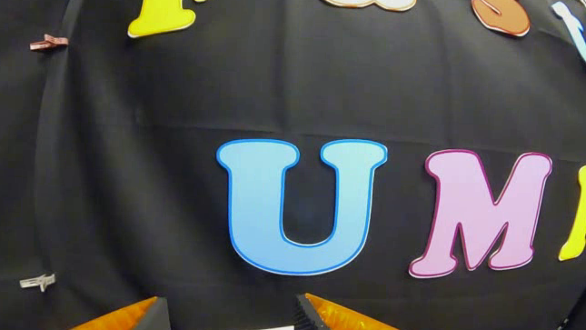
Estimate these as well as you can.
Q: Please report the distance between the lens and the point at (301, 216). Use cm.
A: 56.2 centimeters
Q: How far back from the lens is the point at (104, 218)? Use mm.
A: 575 millimeters
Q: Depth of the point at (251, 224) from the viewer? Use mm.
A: 568 millimeters
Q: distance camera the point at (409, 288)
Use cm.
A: 53.6 centimeters
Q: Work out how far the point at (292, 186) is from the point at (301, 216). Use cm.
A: 6.9 centimeters
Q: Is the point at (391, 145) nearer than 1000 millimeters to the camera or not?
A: yes
